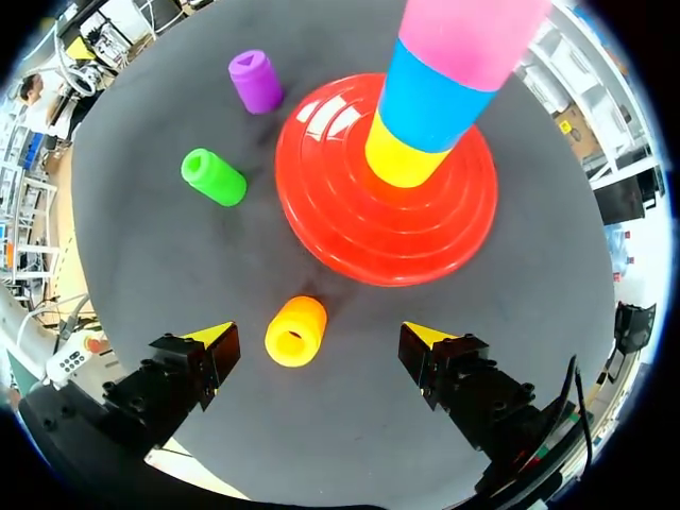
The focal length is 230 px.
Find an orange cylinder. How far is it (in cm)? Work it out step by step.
Pixel: (295, 333)
Opposite edges: (270, 323), (322, 340)
Size in the image = √((322 - 270)² + (340 - 323)²) = 55 px
Actual size ≈ 2.6 cm
Distance = focal length · actual size / size in the image = 230 · 2.6 / 55 = 10.9 cm
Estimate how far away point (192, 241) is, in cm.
16.1
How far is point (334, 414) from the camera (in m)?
0.142
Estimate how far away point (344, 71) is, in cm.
16.3
